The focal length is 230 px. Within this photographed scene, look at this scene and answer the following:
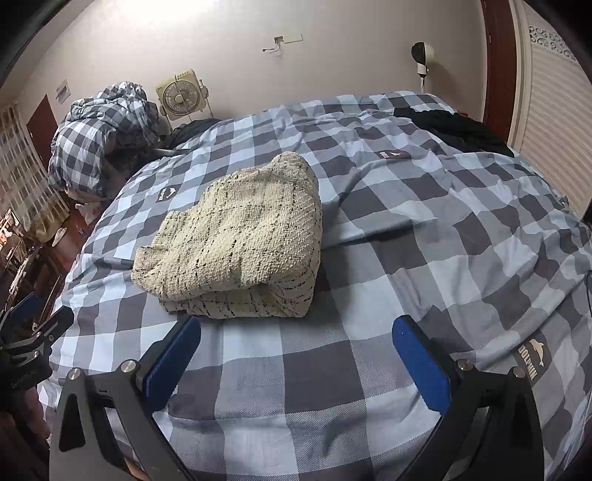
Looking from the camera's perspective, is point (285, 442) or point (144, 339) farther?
point (144, 339)

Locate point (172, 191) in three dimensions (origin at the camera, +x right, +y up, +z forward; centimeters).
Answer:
(-36.9, 18.2, 59.0)

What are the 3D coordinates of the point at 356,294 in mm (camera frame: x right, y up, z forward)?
(78, -55, 285)

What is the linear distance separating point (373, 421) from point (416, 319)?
0.133 m

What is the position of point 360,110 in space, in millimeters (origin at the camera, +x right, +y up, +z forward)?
(261, 583, 778)

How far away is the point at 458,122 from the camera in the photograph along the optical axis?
538 mm

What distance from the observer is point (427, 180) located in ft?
1.363

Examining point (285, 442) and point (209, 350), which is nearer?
point (285, 442)

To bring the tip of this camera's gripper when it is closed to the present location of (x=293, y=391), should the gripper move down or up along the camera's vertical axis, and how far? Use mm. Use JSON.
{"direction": "down", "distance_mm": 111}

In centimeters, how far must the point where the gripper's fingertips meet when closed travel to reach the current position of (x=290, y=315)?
14.8

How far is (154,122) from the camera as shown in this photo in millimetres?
1191

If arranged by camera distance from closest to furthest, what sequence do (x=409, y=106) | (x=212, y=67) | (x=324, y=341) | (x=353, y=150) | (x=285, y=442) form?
(x=285, y=442) → (x=324, y=341) → (x=353, y=150) → (x=409, y=106) → (x=212, y=67)

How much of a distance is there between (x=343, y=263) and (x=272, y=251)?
13.9cm

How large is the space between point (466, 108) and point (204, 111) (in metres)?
2.809

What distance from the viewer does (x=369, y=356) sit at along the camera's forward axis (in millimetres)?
225

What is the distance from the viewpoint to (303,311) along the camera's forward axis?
26.8 cm

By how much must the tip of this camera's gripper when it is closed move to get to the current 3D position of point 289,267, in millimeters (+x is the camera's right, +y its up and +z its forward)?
(-7, 22, 87)

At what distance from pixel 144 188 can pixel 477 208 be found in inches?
38.51

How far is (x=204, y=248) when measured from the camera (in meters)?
0.237

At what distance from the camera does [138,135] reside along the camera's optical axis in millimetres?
1188

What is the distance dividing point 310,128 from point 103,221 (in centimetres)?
81.8

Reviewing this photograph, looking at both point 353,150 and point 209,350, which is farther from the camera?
point 353,150

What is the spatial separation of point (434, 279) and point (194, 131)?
1065 mm

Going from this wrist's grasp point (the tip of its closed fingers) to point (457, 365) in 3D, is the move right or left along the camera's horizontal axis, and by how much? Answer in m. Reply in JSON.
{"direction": "right", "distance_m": 0.053}

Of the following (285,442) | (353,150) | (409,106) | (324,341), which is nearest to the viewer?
(285,442)

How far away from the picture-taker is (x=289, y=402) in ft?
0.664

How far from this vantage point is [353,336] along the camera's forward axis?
249mm
